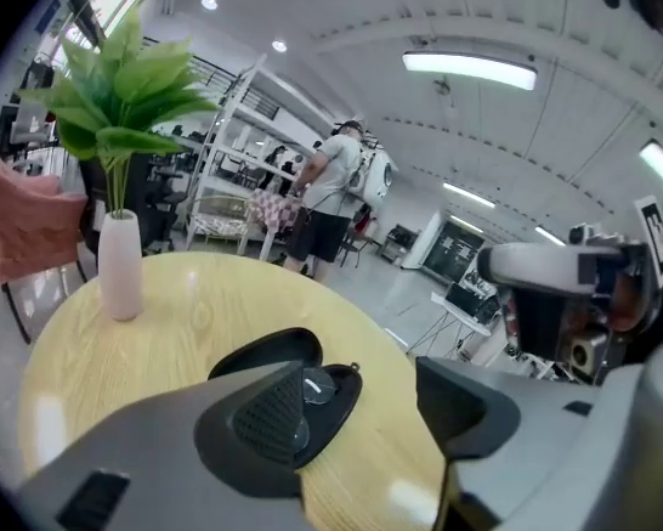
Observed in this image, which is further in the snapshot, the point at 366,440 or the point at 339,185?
the point at 339,185

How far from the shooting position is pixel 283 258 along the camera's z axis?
216.4 cm

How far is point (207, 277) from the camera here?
328mm

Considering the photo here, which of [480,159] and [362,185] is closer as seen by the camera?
[362,185]

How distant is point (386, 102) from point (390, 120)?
0.53 meters

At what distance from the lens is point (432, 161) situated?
349.5 cm

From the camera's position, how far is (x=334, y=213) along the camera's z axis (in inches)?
54.90

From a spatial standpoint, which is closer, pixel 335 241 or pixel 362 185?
pixel 362 185

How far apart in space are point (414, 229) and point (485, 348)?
13.207ft

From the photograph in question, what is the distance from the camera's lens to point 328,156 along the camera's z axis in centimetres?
121.1

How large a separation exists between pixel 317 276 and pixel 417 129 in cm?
325.5

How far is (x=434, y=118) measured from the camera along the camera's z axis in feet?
7.16

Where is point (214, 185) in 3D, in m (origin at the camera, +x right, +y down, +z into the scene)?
(-1.160, -0.784, 1.606)

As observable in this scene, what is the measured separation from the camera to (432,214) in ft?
15.46

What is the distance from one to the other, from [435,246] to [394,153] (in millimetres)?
2948

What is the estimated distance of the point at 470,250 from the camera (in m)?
4.62

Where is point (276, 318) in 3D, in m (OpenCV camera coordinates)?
(-0.101, 0.096, 0.322)

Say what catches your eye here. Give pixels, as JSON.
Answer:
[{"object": "black glasses case", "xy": [265, 352]}, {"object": "white vase", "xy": [119, 267]}]
